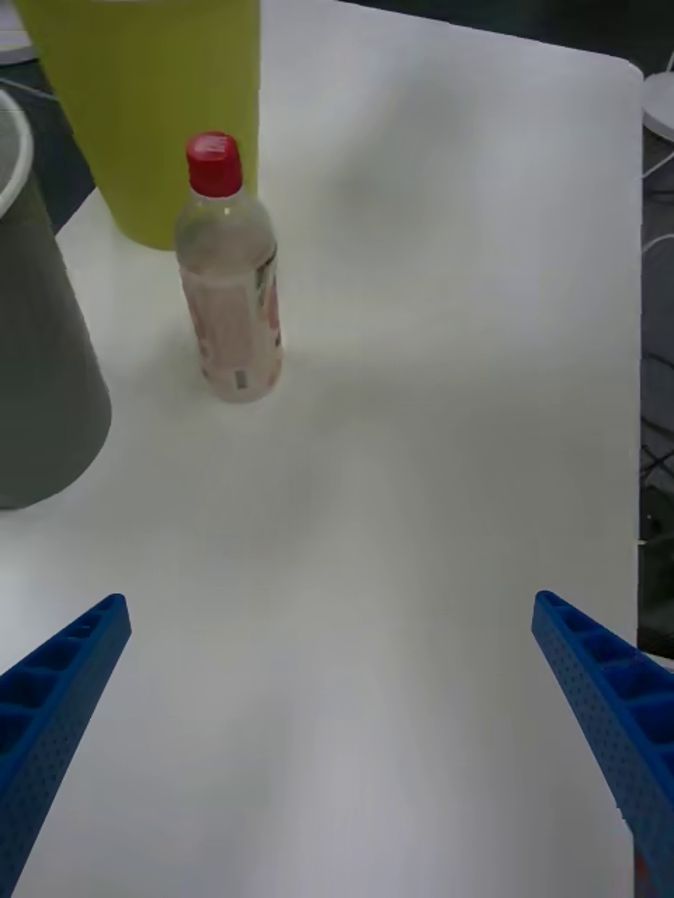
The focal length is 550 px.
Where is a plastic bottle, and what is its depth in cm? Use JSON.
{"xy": [230, 272], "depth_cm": 35.5}
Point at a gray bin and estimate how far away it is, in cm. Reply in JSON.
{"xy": [35, 378], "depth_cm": 33.7}
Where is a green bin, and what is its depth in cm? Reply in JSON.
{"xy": [153, 111], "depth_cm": 43.2}
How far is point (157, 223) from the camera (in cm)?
53.7
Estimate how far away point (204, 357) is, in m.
0.44
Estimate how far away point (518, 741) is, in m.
0.36
